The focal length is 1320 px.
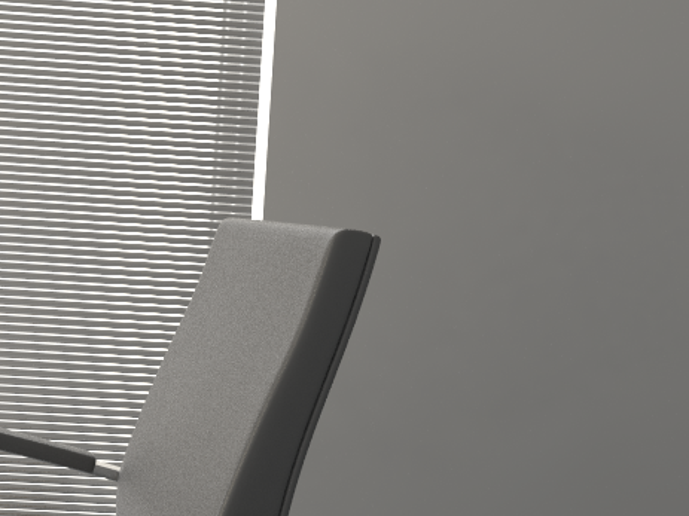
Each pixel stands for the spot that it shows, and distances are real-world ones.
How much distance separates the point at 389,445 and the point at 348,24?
95 cm

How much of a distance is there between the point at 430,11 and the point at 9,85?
3.16 ft

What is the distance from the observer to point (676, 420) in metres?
3.05

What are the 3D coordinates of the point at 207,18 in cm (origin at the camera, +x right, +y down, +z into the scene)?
(-31, -55, 298)

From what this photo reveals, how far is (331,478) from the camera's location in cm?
298

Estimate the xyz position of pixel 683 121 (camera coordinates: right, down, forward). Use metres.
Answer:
(0.77, -0.31, 3.02)

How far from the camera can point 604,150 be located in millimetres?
3007

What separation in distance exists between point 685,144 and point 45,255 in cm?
148

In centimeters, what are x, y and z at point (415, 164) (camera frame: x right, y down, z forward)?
(16, -21, 297)

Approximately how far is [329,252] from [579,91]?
1.83 metres

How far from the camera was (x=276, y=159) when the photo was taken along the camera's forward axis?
294 centimetres

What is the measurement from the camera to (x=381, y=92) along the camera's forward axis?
9.69 feet

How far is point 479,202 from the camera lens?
118 inches

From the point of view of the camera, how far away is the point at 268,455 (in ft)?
4.20

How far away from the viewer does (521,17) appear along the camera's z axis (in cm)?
298

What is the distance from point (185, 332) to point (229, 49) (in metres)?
1.43

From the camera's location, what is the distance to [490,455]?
3010 millimetres

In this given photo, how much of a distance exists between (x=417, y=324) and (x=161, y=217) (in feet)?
2.06
